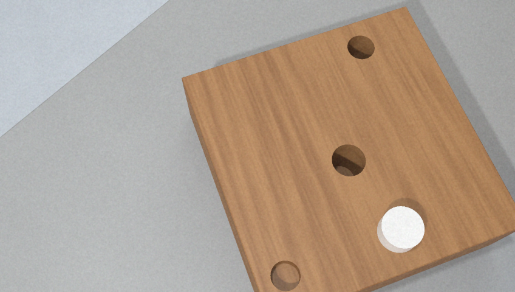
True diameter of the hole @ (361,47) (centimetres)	1.6
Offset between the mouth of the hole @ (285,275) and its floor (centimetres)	0.8
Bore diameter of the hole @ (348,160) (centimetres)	1.8
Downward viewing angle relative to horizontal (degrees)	68
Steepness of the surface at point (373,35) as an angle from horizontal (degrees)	0
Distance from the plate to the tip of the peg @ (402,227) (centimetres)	1.1
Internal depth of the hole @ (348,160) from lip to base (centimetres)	3.5
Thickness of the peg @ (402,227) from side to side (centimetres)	2.1
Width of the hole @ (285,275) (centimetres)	1.5
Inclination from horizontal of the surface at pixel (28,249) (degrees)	0
